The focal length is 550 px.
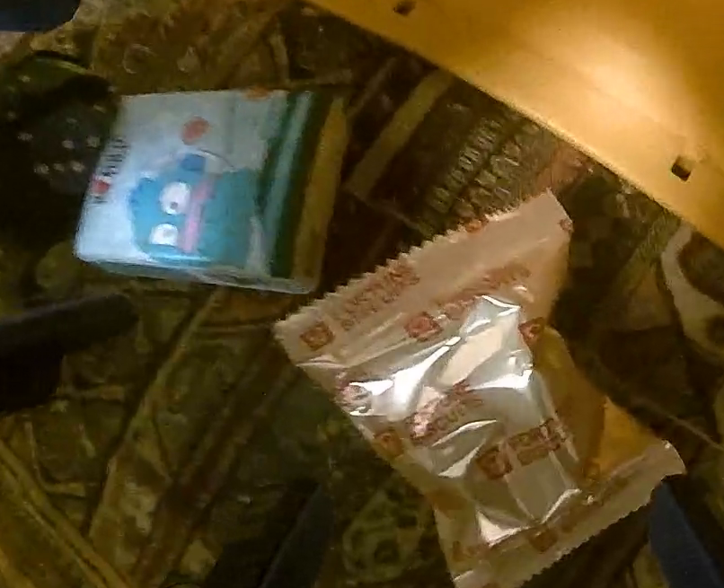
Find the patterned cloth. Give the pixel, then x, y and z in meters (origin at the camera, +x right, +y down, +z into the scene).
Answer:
[123, 439], at (-0.078, 0.043, 0.161)

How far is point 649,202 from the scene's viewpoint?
5.53 inches

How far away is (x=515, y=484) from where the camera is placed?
4.29 inches

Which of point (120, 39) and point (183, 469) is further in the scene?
point (120, 39)

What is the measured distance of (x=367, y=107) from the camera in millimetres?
166

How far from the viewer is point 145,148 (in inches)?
5.83

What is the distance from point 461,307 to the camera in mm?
113

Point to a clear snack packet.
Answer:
[482,403]

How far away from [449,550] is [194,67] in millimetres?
178

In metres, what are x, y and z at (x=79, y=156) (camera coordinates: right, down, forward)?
(-0.087, -0.041, 0.148)

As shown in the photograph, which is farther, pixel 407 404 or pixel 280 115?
pixel 280 115

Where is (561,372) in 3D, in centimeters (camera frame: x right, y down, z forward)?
(4.1, 1.6, 10.9)

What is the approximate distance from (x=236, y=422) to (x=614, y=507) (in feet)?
0.346

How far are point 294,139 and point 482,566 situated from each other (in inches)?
4.59

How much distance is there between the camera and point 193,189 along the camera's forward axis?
5.55 inches

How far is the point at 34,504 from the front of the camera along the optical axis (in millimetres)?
166

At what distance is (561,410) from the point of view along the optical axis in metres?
0.105

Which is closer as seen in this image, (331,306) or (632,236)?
(331,306)

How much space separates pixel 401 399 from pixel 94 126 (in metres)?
0.121
